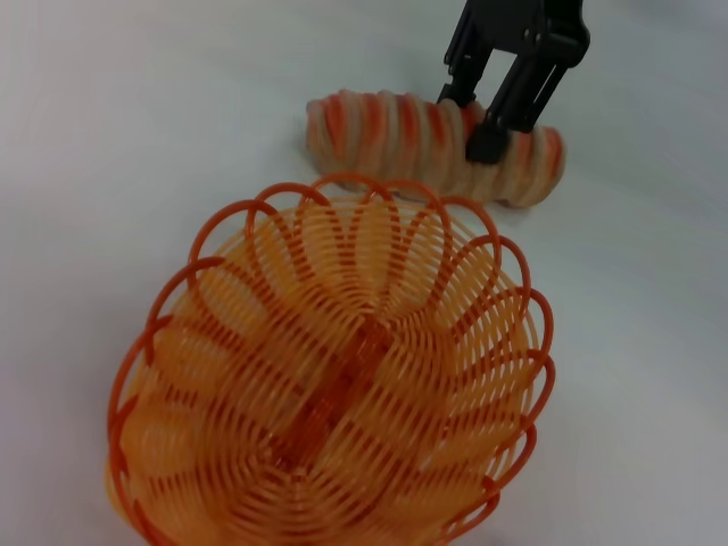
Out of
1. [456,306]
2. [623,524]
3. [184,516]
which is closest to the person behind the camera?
[184,516]

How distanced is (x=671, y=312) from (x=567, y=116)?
0.161m

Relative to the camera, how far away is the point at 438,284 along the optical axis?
0.296m

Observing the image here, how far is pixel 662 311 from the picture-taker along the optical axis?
340 millimetres

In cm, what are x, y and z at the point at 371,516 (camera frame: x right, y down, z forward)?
(0.5, 7.8, 22.7)

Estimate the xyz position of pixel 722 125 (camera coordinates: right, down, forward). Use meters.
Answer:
(0.252, -0.104, 0.482)

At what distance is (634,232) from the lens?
378 mm

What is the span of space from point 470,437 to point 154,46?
292 mm

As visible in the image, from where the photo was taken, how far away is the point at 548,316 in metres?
0.254

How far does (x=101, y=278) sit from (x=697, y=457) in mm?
252

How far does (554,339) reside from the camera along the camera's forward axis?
1.023ft

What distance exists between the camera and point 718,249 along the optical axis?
384 mm

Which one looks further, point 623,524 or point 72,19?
point 72,19

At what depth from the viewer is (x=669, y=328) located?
0.333 metres

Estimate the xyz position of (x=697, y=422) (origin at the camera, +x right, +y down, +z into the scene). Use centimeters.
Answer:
(14.5, 6.2, 29.7)

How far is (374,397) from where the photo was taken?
25.8 centimetres

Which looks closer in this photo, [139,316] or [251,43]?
[139,316]

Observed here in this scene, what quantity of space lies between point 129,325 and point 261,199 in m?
0.071

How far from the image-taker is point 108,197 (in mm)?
313

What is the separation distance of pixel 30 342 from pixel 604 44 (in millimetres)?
456

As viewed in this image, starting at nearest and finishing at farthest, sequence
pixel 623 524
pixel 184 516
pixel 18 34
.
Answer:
pixel 184 516
pixel 623 524
pixel 18 34

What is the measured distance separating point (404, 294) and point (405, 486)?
0.088 metres

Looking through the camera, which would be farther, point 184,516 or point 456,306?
point 456,306
